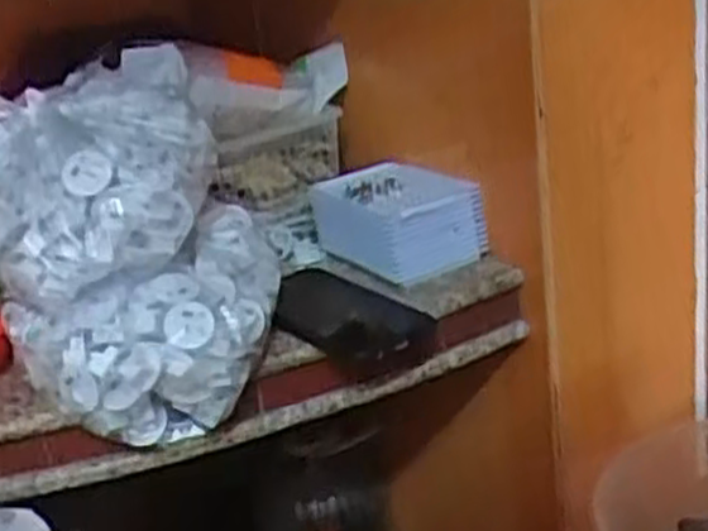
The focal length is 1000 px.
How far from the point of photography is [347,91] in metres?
0.994

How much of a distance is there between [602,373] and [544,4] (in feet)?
1.129

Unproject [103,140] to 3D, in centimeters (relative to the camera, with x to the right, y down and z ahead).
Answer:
(-16.6, -8.2, 66.3)

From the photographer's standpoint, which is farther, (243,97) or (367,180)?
(367,180)

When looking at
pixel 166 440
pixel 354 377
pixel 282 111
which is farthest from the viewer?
pixel 282 111

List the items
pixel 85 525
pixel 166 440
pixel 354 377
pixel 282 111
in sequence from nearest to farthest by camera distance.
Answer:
pixel 166 440, pixel 354 377, pixel 282 111, pixel 85 525

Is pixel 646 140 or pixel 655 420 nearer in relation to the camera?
pixel 646 140

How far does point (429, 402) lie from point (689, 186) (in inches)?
13.99

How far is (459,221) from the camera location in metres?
0.858

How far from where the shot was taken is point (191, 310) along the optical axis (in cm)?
67.1

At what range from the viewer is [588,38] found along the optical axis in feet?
2.463

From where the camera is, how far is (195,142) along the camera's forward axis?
28.27 inches

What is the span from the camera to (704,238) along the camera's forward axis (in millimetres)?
905

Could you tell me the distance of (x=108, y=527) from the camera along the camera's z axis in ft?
3.552

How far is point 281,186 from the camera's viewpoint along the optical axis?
0.923 m

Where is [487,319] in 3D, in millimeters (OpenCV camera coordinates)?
(110, 44, 831)

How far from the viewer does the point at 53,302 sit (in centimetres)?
66.9

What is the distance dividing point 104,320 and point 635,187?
0.452 m

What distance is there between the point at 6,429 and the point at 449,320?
340 millimetres

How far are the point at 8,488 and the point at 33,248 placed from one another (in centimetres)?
17.6

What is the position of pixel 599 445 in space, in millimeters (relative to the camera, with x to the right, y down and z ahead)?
(226, 166, 924)

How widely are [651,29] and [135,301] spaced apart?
45.2 centimetres

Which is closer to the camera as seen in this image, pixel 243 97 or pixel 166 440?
pixel 166 440
